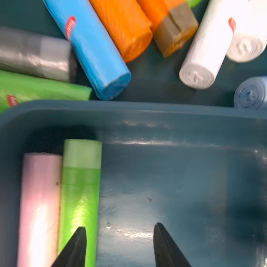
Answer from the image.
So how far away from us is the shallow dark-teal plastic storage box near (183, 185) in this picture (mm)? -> 200 mm or so.
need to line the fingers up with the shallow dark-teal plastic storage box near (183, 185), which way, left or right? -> Right for the shallow dark-teal plastic storage box near (183, 185).
